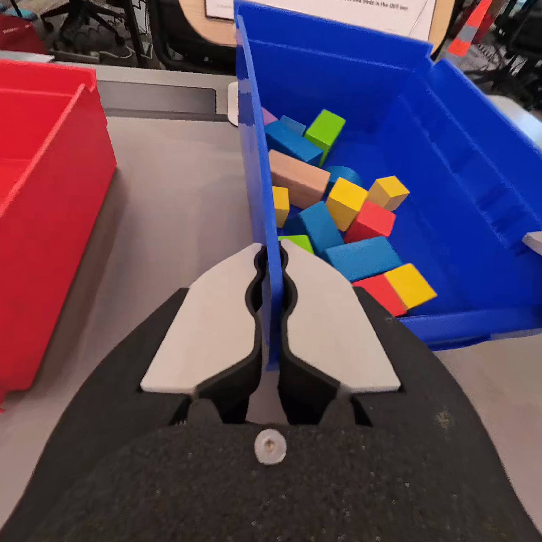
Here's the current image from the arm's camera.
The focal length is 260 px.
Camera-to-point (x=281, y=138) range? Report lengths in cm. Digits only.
25
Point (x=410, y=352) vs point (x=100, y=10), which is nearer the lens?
point (x=410, y=352)
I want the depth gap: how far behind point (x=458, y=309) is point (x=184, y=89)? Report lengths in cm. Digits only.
24
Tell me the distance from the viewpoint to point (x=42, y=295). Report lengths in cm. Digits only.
20
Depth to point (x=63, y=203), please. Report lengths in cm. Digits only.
21
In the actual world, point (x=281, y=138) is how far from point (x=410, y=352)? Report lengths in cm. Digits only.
24
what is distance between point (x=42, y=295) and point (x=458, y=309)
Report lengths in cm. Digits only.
33
